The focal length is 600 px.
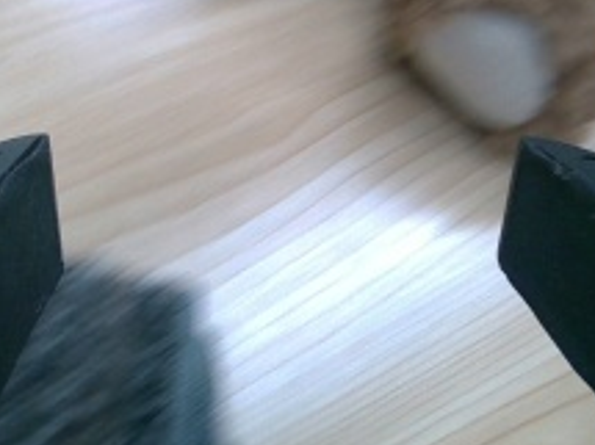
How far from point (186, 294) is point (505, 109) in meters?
0.123

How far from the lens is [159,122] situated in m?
0.211

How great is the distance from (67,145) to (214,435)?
10.9 cm

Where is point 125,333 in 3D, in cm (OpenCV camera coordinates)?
(-5.0, 3.2, 17.3)

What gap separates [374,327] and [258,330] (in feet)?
0.112

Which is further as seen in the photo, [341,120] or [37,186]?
[341,120]

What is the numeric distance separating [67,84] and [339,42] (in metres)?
0.106

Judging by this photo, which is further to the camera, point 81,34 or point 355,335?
point 81,34

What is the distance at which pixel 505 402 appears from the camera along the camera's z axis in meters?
0.175

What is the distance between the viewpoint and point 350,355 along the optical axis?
177 millimetres

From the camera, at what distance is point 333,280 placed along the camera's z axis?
0.616 feet

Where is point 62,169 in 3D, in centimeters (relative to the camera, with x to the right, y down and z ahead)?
(-8.0, -1.8, 19.7)

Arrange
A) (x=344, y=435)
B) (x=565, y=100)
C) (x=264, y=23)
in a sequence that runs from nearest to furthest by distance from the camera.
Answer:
(x=344, y=435), (x=565, y=100), (x=264, y=23)

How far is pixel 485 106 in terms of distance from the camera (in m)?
0.210

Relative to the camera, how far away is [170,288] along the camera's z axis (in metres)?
0.181

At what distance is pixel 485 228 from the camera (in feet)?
0.661

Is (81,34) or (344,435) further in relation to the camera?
(81,34)

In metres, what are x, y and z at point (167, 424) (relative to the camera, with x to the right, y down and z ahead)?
(-0.035, 0.054, 0.163)

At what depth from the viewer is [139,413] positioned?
0.536ft

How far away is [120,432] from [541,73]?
0.548ft

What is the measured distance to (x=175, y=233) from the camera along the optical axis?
19.0 centimetres

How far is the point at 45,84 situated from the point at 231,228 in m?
0.093

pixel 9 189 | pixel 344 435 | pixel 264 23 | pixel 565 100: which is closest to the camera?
pixel 9 189
